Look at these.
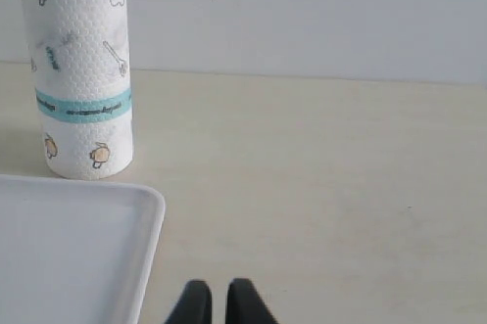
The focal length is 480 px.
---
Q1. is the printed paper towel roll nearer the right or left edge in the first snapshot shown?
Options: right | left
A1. left

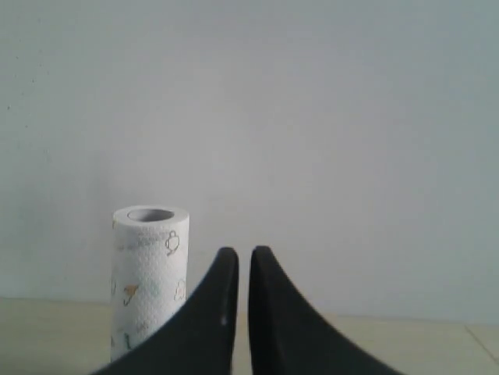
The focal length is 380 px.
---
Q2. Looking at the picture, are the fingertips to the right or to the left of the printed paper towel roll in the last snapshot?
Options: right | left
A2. right

